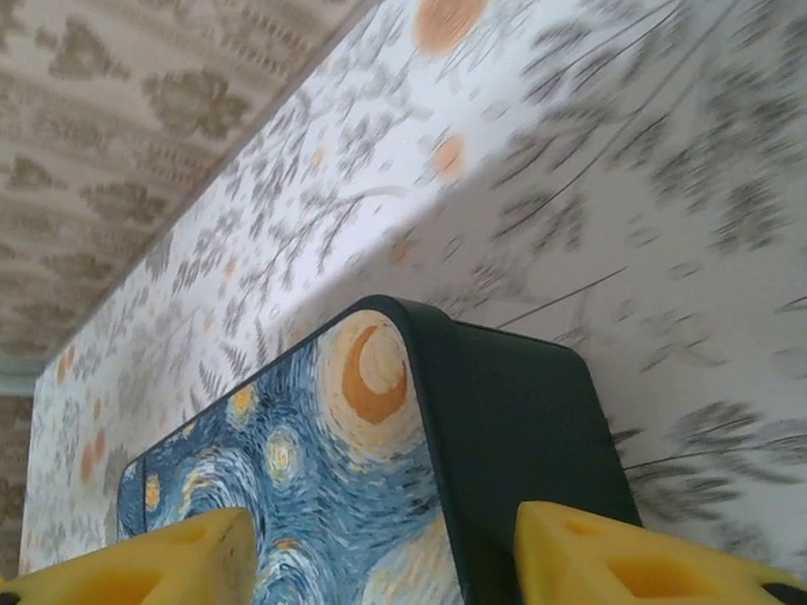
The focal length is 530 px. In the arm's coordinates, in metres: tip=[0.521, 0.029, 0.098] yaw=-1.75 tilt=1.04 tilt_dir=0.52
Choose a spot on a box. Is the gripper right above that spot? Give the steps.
Box: pixel (349, 477)
Where the gripper would land: (408, 527)
Gap right in the image ≈ -0.017 m
Gap up in the image ≈ 0.009 m
Image right, in the arm's axes = (cos(yaw), sin(yaw)) = (cos(-1.75), sin(-1.75)) = (-0.178, -0.984)
Image up, in the arm's axes = (-sin(yaw), cos(yaw)) = (0.984, -0.178)
Move = gap right · image right + gap up · image up = -0.017 · (-0.178, -0.984) + 0.009 · (0.984, -0.178) = (0.012, 0.015) m
New position = tip + move = (0.521, 0.029) + (0.012, 0.015) = (0.533, 0.044) m
Distance to move = √(0.012² + 0.015²) = 0.019 m
Lined up (within 0.02 m)? 0.019 < 0.02, so yes
